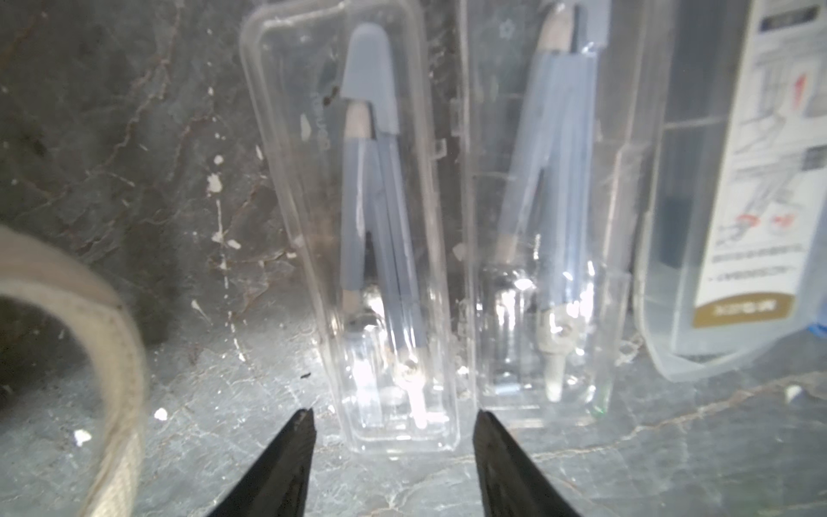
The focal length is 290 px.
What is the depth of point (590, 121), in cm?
8.2
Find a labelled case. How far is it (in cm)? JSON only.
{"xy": [334, 58], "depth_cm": 8.1}
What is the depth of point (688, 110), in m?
0.079
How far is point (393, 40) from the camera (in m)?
0.078
